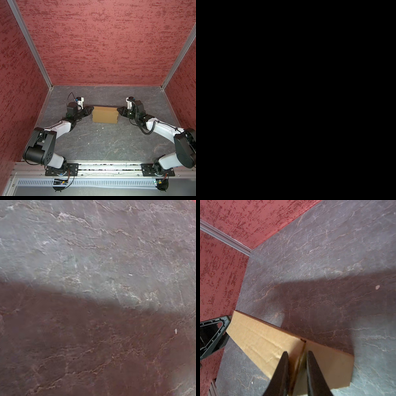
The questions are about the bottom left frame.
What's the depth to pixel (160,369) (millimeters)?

I'd estimate 310 millimeters.

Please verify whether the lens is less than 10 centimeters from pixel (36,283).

no

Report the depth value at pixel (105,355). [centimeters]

Close to 26.9 centimeters.

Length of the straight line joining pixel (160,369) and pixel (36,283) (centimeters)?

It comes to 16.6 centimeters.

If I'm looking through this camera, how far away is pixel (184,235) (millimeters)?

Roughly 472 millimeters.

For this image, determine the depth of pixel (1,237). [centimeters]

Approximately 24.9 centimeters.

